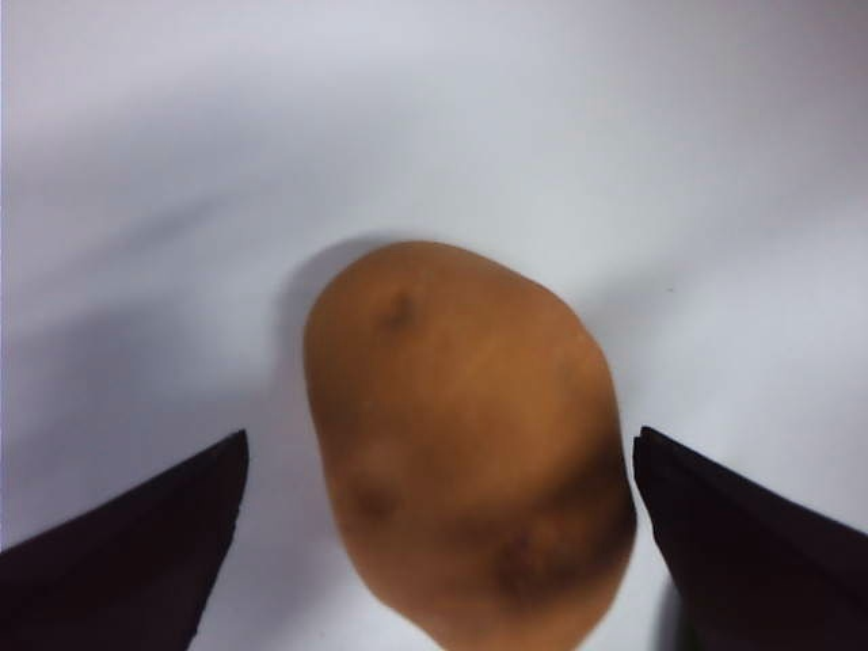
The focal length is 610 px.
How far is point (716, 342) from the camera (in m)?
0.188
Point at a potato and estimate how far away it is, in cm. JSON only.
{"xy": [463, 393], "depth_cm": 11.7}
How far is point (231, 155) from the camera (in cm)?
17.6
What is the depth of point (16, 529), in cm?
15.5
